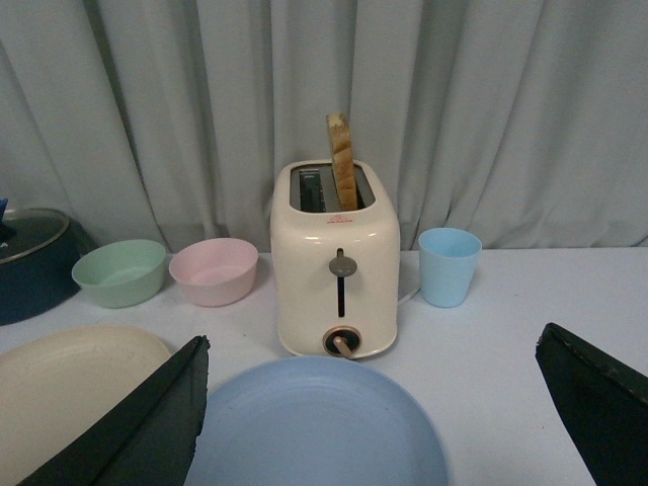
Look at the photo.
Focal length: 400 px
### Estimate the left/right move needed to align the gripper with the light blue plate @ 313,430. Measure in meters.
0.019 m to the left

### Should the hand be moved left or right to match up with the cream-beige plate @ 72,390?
left

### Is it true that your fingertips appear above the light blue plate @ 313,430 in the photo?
yes

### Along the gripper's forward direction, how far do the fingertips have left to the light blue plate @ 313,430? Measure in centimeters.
15.9 cm

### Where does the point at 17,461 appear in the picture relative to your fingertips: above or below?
below

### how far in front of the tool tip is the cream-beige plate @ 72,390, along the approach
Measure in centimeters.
20.9 cm

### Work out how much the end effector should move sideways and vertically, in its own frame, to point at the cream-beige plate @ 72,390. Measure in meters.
0.271 m to the left, 0.267 m down

